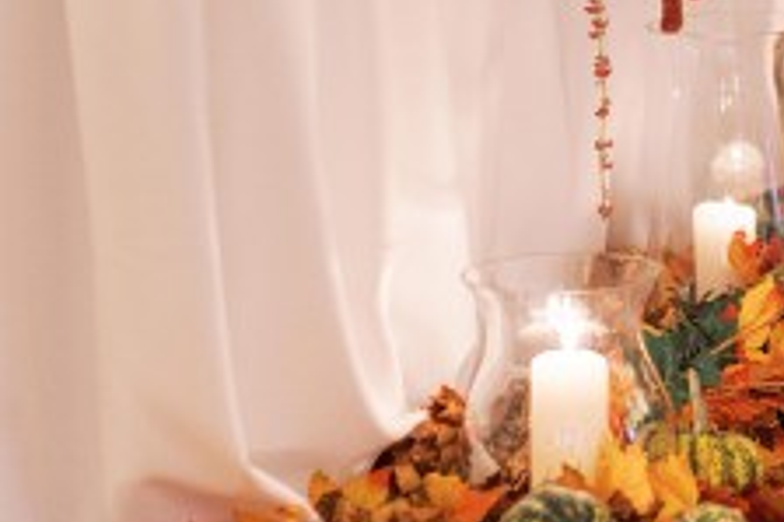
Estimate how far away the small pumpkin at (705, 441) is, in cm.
251.6
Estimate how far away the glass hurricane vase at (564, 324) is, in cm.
245.1
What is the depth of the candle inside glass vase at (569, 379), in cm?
242.6
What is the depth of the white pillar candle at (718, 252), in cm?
315.0
